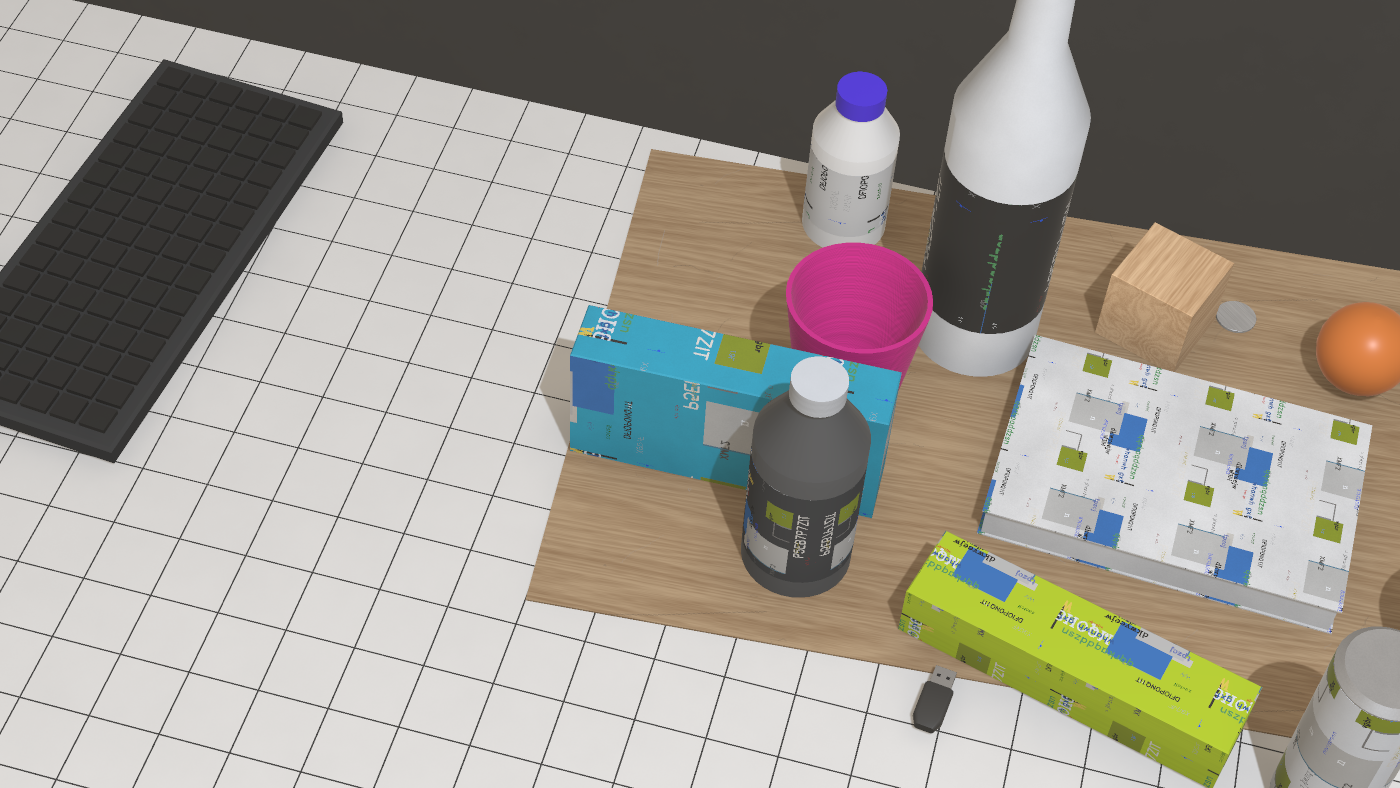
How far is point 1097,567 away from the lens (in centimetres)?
124.4

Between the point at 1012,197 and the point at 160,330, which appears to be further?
the point at 160,330

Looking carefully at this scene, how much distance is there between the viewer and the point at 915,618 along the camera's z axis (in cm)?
119.5

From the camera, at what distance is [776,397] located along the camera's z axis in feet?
3.817

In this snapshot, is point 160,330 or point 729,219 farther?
point 729,219

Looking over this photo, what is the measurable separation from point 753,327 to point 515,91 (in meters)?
0.653

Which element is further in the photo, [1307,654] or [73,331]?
[73,331]

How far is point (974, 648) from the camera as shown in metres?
1.185

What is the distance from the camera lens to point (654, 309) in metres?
1.350

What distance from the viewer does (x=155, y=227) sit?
1354 millimetres

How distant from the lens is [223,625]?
1195 mm

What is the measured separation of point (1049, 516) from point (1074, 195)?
66.4 centimetres

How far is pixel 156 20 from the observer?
1.494m

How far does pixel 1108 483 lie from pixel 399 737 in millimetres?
424

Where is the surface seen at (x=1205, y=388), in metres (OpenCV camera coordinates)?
(0.300, -0.003, 1.301)

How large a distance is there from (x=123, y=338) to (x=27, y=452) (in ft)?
0.289

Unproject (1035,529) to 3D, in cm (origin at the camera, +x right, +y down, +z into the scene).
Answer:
(18.9, 7.7, 123.8)
